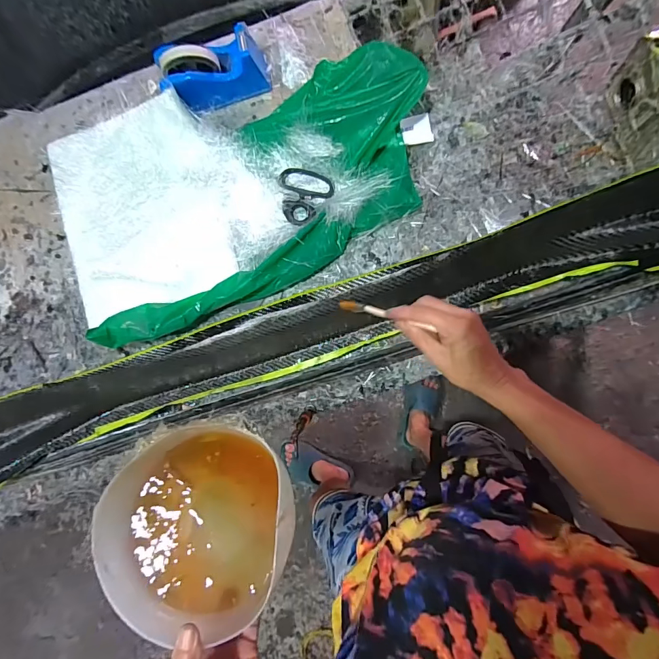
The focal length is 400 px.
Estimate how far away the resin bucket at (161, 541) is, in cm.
37.9
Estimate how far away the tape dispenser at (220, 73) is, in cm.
59.9
